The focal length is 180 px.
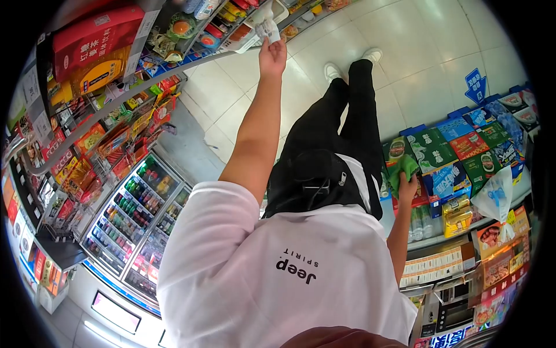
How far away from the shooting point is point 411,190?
0.436m

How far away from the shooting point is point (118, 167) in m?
1.042

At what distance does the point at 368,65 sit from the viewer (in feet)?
2.512

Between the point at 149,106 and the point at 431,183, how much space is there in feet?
6.320

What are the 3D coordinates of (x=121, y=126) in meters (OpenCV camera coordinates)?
(-1.041, -0.340, 0.851)

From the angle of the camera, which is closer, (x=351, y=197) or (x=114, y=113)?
(x=351, y=197)

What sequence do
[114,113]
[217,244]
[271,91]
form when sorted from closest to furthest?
[217,244] → [271,91] → [114,113]

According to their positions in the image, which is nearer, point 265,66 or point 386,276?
point 386,276

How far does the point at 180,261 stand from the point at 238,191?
4.90 inches

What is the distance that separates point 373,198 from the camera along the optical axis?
1.282 ft

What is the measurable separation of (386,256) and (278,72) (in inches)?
19.49

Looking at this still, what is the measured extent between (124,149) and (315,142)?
1.568 meters

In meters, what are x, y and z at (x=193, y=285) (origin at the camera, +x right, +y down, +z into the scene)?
(-0.076, 0.104, 0.133)

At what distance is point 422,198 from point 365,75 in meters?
0.760

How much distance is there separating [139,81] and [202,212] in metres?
0.351

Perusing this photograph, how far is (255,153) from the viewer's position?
30.0 cm

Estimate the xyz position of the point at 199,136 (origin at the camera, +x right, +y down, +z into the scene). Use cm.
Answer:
(-81.8, -43.2, 181.4)

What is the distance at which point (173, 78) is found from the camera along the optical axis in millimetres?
1162

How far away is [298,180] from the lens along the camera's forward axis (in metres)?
0.354

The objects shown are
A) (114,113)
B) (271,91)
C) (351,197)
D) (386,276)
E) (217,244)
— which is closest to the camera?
(217,244)

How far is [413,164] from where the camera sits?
0.455 m

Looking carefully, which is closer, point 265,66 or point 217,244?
point 217,244

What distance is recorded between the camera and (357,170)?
1.392 ft
